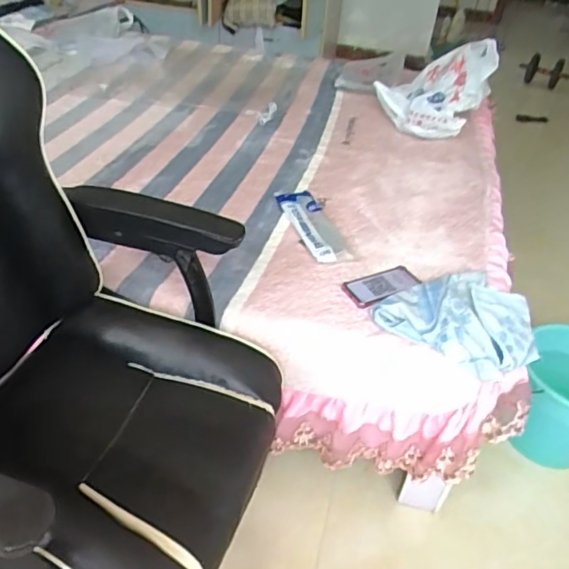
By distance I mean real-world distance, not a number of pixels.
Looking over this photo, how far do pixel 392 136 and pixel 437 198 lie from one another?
0.437 meters

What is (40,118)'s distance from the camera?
852 millimetres

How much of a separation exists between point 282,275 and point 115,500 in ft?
1.959

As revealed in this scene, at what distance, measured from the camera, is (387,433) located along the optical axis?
1.134 m

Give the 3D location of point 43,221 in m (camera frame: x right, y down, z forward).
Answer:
(-0.401, -0.105, 0.891)

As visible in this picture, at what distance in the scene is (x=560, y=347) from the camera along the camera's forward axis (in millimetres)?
1410

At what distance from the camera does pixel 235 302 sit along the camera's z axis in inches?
43.24

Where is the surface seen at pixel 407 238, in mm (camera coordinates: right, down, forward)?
(308, -115, 1344)

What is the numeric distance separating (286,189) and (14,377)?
896mm

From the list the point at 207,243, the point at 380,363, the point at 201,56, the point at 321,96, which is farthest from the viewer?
the point at 201,56

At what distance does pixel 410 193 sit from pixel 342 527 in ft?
2.987

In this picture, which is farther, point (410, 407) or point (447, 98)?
point (447, 98)

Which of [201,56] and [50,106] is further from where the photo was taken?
[201,56]

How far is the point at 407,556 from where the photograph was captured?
117.3 centimetres

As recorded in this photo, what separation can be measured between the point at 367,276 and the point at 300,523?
596mm

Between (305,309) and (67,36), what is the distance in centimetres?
206.8

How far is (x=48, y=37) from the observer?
2.516 meters

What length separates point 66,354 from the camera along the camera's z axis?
95.0 cm

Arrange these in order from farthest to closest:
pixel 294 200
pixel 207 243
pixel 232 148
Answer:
pixel 232 148 → pixel 294 200 → pixel 207 243

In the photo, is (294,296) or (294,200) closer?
(294,296)

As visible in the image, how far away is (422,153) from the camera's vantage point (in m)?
1.788

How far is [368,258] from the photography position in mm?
1276

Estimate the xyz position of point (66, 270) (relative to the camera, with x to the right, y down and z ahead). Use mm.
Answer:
(-383, -25, 942)
